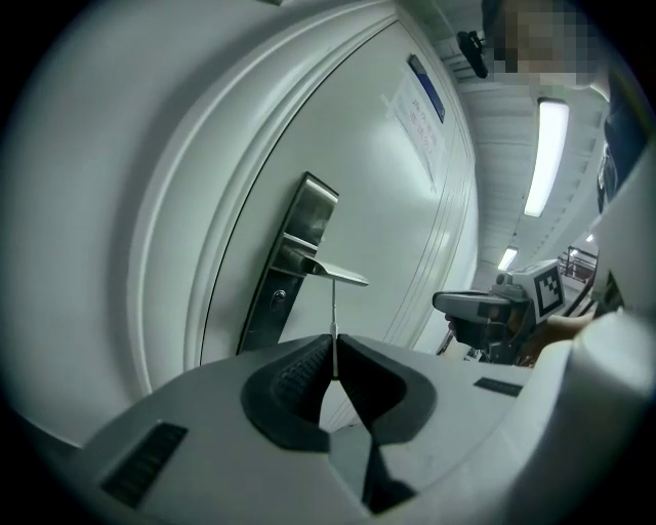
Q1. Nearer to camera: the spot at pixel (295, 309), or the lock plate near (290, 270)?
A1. the lock plate near (290, 270)

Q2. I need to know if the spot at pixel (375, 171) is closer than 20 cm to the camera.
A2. no

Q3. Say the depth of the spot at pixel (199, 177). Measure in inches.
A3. 5.2 in

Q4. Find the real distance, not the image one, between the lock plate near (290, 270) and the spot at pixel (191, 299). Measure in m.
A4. 0.151 m

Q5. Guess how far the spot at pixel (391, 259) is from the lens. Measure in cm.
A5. 42.1 cm

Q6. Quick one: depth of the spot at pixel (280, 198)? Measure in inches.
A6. 8.3 in

